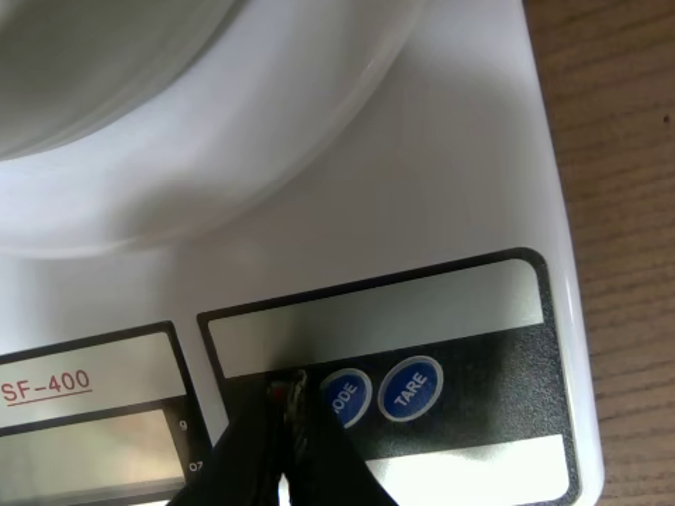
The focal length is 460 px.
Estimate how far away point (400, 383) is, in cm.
9.2
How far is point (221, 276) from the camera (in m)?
0.093
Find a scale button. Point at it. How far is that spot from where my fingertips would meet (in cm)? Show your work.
Where the fingertips would meet: at (284, 415), depth ~ 9.5 cm
Scale button: at (412, 384), depth ~ 9.1 cm
Ahead = object depth - fingertip depth = 9.1 - 9.5 = -0.4 cm
Right of the fingertips ~ 2.6 cm
Down from the fingertips ~ -0.7 cm
Distance = sqrt(ahead**2 + right**2 + down**2) = sqrt((-0.4)**2 + 2.6**2 + (-0.7)**2) = 2.7 cm
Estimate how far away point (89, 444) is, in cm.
10.5
